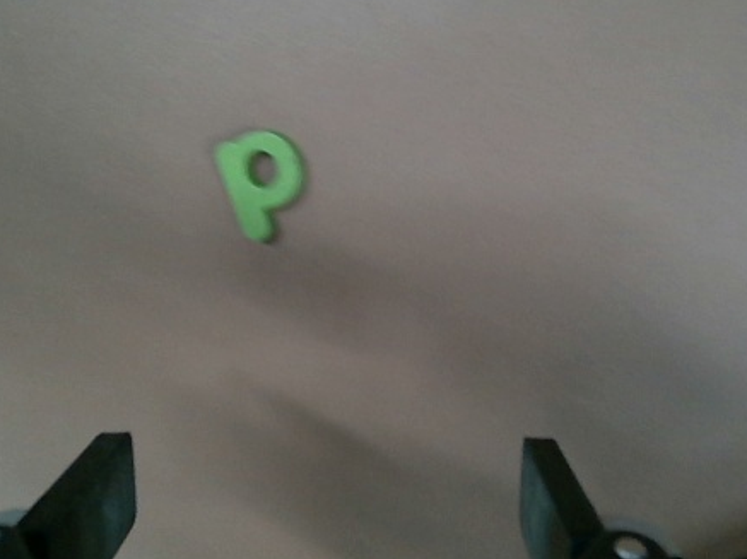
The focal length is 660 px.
To line the gripper up with the small green foam letter @ column 253, row 197, it needs to move 27mm left.
The small green foam letter @ column 253, row 197 lies ahead of the gripper tips, along the gripper axis, by 52mm.
In the gripper's frame, the small green foam letter @ column 253, row 197 sits relative to its pointing line, up or down, at 59mm up.
